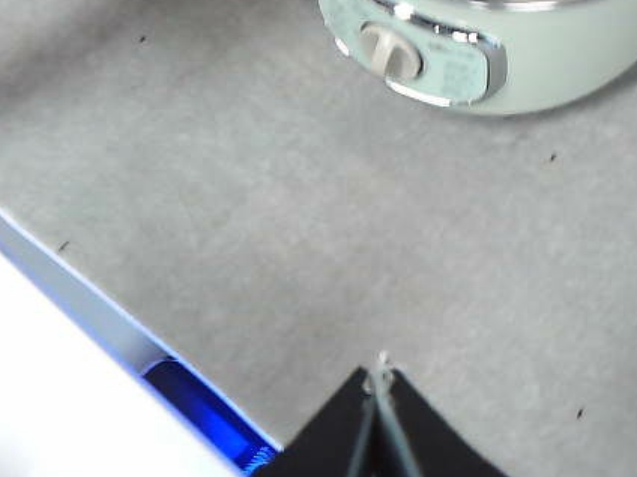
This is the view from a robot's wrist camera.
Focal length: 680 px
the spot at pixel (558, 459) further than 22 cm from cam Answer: Yes.
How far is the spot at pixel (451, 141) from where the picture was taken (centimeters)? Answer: 45.4
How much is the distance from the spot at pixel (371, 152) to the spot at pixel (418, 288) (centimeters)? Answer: 10.0
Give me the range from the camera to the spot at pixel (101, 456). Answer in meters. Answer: 0.430
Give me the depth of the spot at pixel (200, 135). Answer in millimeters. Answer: 481
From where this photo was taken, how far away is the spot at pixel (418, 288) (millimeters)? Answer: 431
